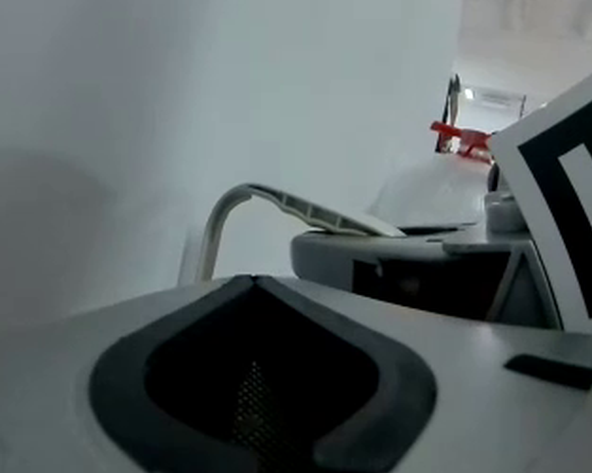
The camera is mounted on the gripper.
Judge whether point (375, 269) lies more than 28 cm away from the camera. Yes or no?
no

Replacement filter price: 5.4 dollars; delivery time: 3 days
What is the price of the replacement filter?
The replacement filter costs 5.4 dollars.

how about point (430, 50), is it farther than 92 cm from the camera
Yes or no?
no

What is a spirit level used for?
A spirit level is used to check whether a surface is perfectly horizontal or vertical.

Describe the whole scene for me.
A grey surface with a dark, pointed opening fills the front of the view, and a curved, pale plastic piece rises behind it. To the right are a grey object with a dark opening and part of a black and white pattern. A plain pale surface fills much of the background, with something red farther back.

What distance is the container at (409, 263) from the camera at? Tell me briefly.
11.7 cm or so.

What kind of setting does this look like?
Indoors, beside a pale wall

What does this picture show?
It shows a close-up indoor view of grey plastic-looking parts, a curved pale piece and part of a black and white pattern, with something red in the background.

